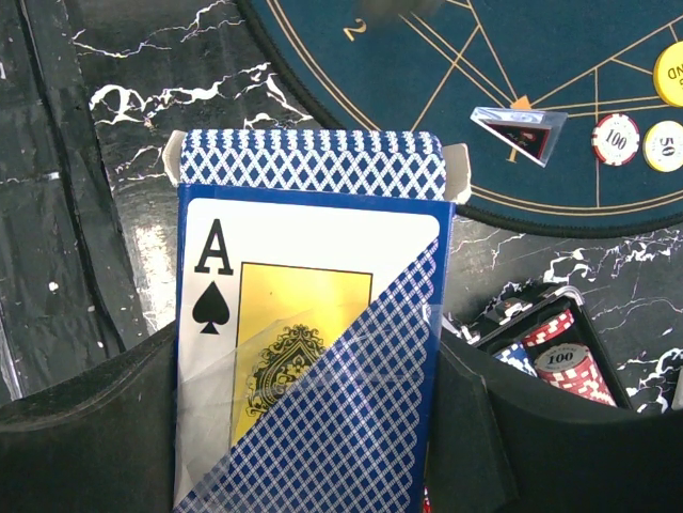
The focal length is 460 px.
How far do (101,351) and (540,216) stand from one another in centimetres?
34.8

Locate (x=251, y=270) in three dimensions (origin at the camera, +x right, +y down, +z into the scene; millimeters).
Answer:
(-22, 3, 109)

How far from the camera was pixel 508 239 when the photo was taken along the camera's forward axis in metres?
0.37

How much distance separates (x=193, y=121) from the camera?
1.059 feet

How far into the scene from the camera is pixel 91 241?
31.8cm

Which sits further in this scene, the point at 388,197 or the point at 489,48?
the point at 489,48

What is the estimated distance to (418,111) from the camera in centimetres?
34.9

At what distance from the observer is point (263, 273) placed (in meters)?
0.11

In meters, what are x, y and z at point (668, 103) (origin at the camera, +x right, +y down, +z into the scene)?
(0.261, -0.123, 0.387)

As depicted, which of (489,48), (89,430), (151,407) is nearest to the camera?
(89,430)

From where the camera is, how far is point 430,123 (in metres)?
0.35

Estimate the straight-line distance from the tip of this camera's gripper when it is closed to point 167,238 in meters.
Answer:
0.21

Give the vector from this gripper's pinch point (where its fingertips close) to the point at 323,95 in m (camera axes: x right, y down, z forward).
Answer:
(-0.001, -0.136, 0.186)

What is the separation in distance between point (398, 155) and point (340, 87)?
9.80 inches

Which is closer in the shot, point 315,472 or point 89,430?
point 89,430

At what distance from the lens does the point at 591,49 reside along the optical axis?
0.37 m

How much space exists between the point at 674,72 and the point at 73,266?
1.593 feet

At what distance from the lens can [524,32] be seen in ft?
1.19

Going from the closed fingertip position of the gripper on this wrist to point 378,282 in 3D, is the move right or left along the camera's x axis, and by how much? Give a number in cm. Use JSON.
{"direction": "right", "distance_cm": 2.1}

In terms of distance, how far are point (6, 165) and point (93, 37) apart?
0.11 metres

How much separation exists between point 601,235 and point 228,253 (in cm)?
36.4

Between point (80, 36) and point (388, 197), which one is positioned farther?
point (80, 36)

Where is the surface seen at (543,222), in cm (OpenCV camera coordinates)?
(15.9, -2.6, 37.5)

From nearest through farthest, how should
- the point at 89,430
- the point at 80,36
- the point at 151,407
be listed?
the point at 89,430 < the point at 151,407 < the point at 80,36

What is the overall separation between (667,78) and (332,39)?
270 millimetres

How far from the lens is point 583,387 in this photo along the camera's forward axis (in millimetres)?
340

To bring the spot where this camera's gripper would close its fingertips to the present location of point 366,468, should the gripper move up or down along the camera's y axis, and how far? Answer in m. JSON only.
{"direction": "down", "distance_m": 0.029}
